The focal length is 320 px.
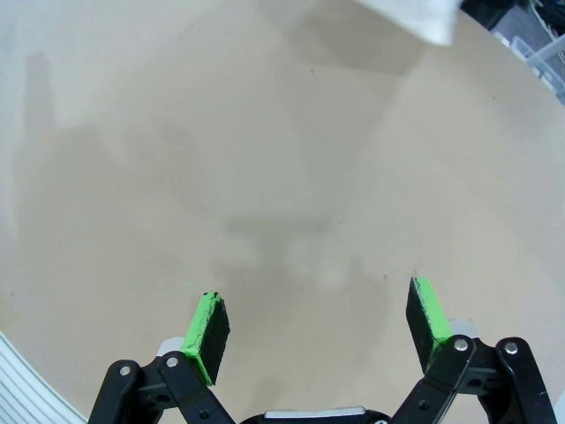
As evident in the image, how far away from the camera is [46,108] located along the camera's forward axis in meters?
0.287

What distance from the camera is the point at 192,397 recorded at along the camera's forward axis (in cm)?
8.0

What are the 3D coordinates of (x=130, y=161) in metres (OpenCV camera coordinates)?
(-0.135, -0.055, 0.272)

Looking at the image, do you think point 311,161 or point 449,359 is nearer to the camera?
point 449,359

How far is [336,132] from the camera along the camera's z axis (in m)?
0.271

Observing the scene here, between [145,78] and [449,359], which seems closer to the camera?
[449,359]

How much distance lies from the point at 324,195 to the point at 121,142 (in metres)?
0.194

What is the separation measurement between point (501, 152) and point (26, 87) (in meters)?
0.556

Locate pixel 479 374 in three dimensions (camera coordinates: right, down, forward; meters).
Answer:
(0.067, 0.050, 0.083)

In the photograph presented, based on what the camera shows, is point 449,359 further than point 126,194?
No

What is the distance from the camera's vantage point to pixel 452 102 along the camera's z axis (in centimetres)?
27.6

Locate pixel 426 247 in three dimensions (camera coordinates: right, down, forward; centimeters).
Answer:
(12.8, 2.2, 25.5)

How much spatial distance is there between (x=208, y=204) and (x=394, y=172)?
0.160 metres

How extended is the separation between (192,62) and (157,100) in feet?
0.172

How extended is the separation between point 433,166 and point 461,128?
57 millimetres

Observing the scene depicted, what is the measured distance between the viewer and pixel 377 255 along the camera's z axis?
25.4 centimetres

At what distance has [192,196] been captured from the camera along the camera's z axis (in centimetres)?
26.4

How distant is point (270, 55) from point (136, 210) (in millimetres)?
193

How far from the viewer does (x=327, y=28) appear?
11.45 inches

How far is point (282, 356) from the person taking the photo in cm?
24.3

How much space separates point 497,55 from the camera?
0.288 m
